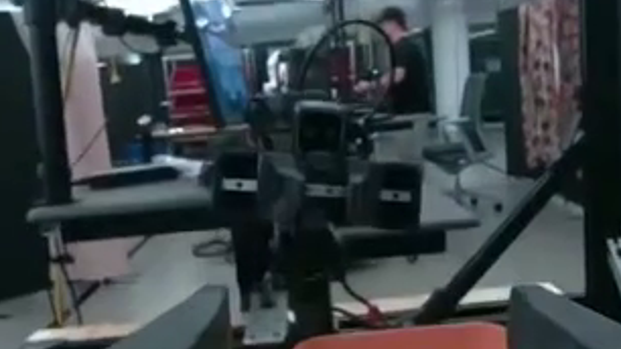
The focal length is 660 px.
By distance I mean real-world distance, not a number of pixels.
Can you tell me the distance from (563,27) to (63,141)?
429.9 centimetres

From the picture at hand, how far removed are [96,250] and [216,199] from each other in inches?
133.26

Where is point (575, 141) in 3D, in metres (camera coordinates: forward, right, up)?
(0.772, 0.311, 0.039)

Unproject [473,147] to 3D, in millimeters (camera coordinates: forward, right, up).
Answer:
(5150, 1277, 210)

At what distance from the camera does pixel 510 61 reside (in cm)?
516.3

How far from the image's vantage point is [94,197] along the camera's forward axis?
1.235 metres

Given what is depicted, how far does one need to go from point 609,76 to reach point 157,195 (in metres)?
0.778

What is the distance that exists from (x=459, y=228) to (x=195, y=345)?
111.1 cm

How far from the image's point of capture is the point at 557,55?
4780 mm

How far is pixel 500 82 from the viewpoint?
5151 millimetres

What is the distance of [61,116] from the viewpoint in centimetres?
118.2

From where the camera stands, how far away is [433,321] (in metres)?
0.776

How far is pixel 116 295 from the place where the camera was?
367.8 cm

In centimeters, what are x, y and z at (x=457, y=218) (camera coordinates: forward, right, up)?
(118.2, 26.5, -7.9)

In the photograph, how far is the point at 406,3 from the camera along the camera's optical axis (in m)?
5.054

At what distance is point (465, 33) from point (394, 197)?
476.5 cm

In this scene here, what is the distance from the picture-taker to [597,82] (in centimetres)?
75.7

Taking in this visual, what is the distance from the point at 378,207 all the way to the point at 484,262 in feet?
0.830
